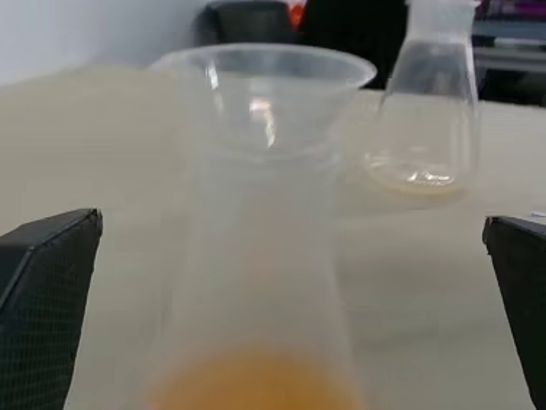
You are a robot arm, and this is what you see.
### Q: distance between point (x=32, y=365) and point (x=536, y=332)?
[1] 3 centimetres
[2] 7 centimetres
2

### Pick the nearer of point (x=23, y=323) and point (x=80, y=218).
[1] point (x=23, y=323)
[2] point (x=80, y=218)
1

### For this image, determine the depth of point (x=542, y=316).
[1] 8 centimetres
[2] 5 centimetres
1

